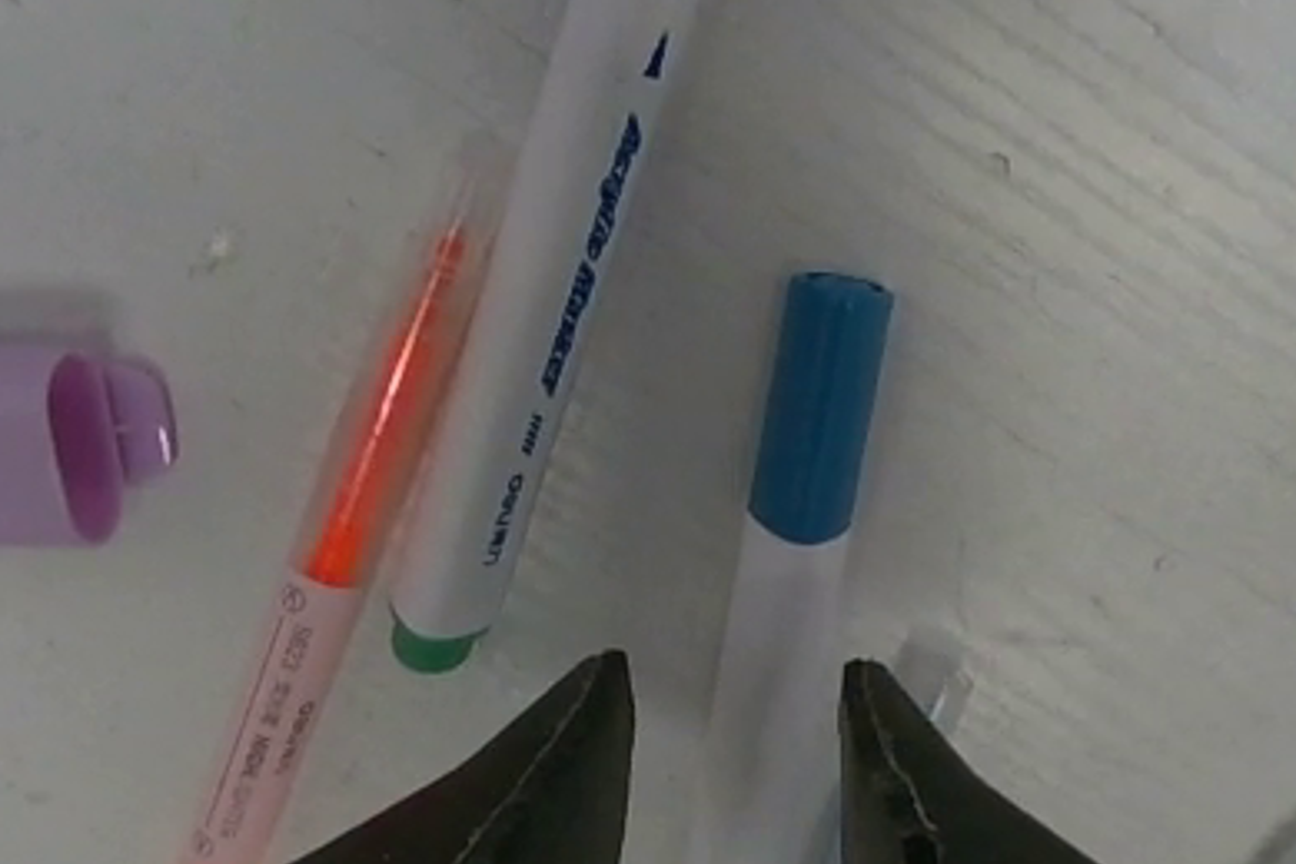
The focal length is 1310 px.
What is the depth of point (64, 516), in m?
0.15
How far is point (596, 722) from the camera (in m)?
0.13
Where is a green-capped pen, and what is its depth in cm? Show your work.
Location: (593, 157)
Edges: (517, 171), (628, 207)
Apparent span = sqrt((628 - 517)**2 + (207 - 171)**2) = 117 px
Actual span ~ 1.3 cm
Distance = focal length * actual span / apparent span = 1310 * 1.3 / 117 = 14.6 cm
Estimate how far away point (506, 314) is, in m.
0.15
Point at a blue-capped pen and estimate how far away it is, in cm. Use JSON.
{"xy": [782, 596], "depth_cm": 16.8}
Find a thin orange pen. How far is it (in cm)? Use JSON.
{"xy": [343, 556], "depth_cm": 16.1}
